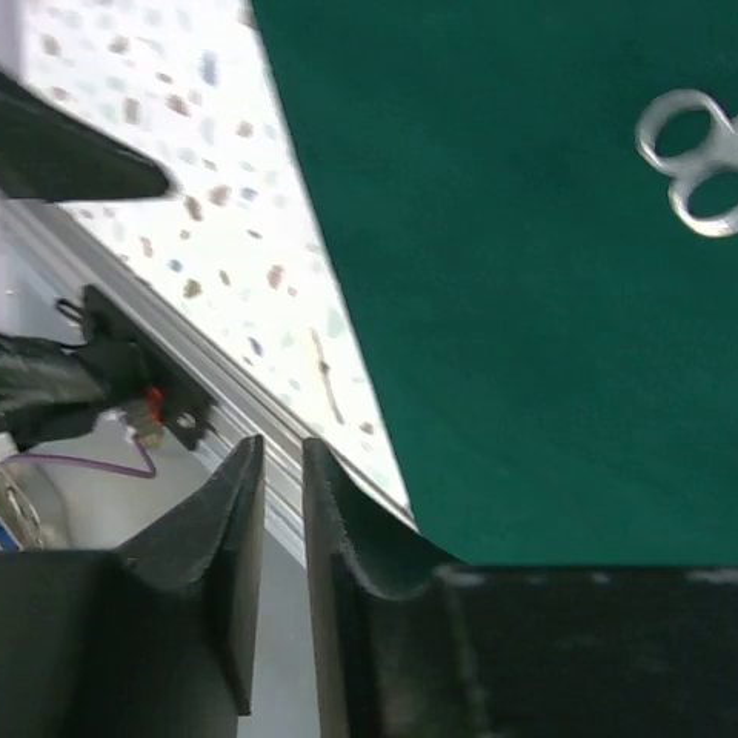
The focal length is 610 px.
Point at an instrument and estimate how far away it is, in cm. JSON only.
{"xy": [734, 142], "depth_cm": 22.2}
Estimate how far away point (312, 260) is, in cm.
39.4
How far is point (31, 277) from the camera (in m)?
0.711
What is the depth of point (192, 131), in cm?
43.4
